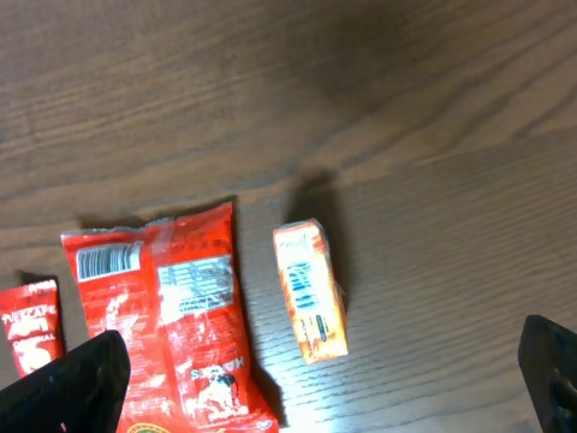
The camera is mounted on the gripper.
If a person described the red pouch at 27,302 as being to the left of the packet at 308,282 here, did they make an error?
a) yes
b) no
b)
Suppose this picture is shown in an ordinary, unmirrored preview. Does the packet at 308,282 appear on the right or left side of the red pouch?
a) left
b) right
b)
